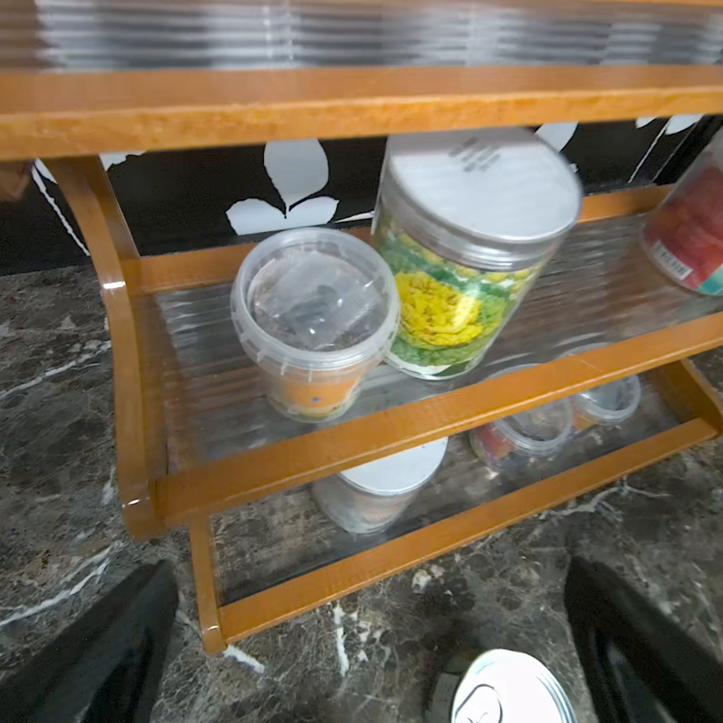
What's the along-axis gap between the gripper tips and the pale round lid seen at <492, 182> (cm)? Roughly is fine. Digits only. 11
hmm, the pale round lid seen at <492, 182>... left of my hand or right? right
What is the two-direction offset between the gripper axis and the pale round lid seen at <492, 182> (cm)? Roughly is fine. 5 right, 7 up
